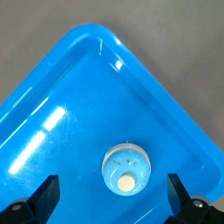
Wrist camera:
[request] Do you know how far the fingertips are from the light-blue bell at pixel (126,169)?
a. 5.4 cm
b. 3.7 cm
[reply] a
